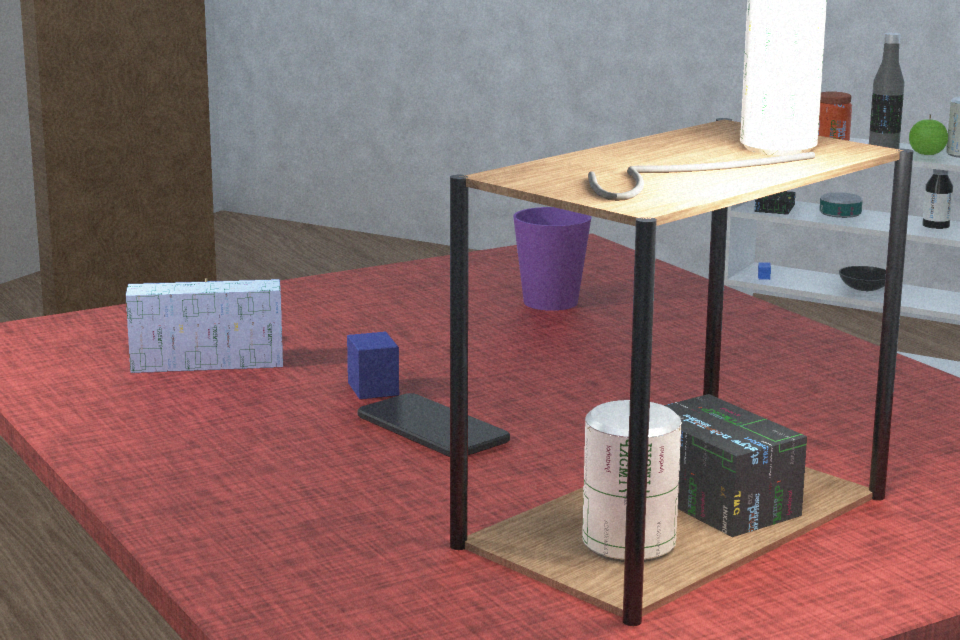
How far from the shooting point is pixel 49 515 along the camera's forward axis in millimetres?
3544

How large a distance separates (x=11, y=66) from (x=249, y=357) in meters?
3.538

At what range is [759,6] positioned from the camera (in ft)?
4.390

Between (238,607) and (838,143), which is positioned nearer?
(238,607)

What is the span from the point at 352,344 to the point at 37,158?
3103mm

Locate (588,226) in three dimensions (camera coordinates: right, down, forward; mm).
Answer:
(124, -107, 1977)

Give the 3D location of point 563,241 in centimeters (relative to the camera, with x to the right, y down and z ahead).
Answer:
(9.5, -8.9, 195.7)

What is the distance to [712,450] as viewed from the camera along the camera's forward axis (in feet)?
4.549

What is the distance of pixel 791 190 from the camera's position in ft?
16.253

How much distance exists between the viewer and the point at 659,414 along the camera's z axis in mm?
1340

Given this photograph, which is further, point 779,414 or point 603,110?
point 603,110

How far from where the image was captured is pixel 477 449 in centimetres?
157.0

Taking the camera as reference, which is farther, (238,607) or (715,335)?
(715,335)

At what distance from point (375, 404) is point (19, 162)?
3.734 metres

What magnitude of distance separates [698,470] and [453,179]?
0.324 m

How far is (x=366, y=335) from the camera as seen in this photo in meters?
1.732

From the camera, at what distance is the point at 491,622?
1.258 m
